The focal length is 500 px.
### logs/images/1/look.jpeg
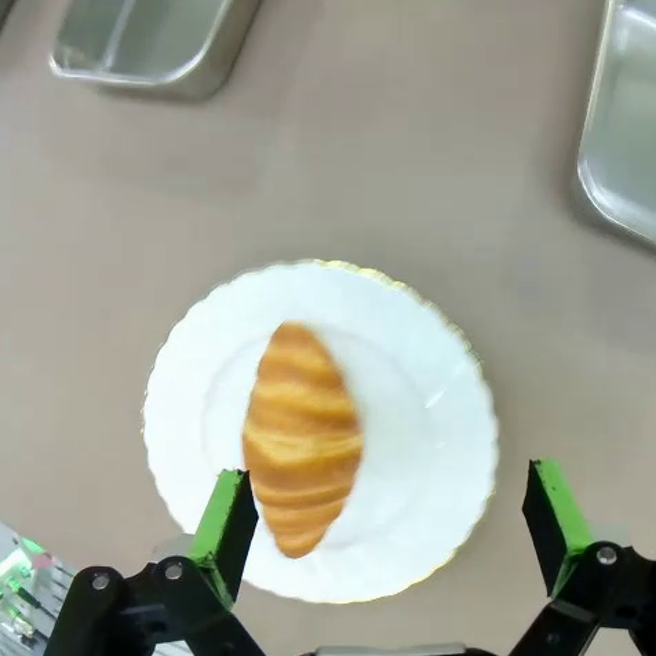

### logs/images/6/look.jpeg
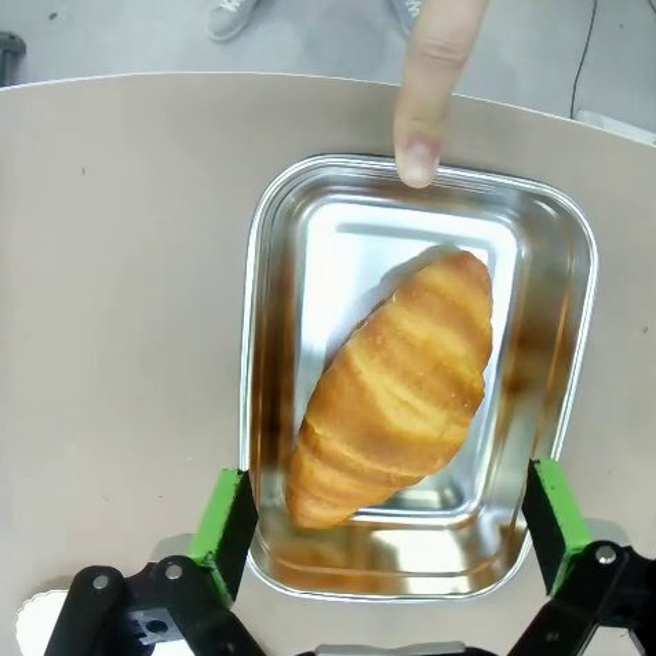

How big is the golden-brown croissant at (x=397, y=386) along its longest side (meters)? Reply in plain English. The real-world length of the golden-brown croissant at (x=397, y=386) comes to approximately 0.143 m.
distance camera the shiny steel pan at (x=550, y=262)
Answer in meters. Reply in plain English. The shiny steel pan at (x=550, y=262) lies at roughly 0.201 m from the camera.
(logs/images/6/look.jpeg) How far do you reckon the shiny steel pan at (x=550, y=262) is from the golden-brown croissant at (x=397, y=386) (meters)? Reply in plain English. The distance separating the shiny steel pan at (x=550, y=262) and the golden-brown croissant at (x=397, y=386) is roughly 0.084 m.
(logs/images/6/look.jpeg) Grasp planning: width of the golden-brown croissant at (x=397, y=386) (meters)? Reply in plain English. Side to side, the width of the golden-brown croissant at (x=397, y=386) is about 0.067 m.
